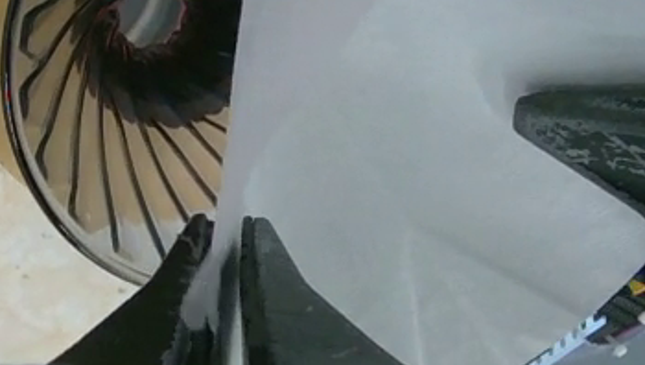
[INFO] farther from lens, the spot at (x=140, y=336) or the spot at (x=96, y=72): the spot at (x=96, y=72)
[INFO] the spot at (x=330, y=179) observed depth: 6.3 in
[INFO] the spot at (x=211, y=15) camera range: 9.1 in
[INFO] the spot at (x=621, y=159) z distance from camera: 5.6 in
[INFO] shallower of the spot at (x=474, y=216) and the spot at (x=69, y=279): the spot at (x=474, y=216)
